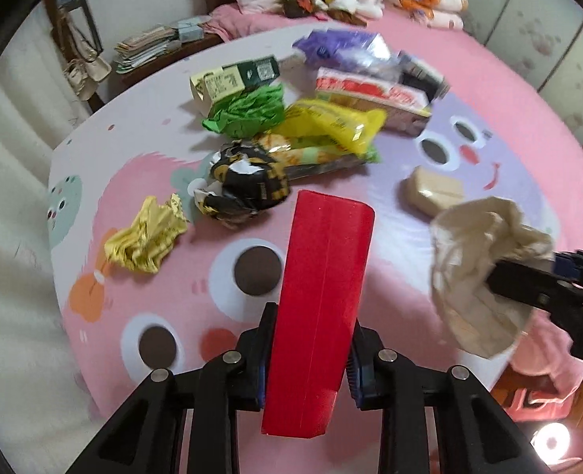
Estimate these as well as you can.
### Tell me if the red carton @ (321,289) is farther away than pixel (243,105). Return a boolean.
False

### Pixel (157,347) — depth in inches? No need to be exact.
6

### Measure the straight-line distance from the red carton @ (321,289) to pixel (243,105). Answer in inches. No need to be exact.
8

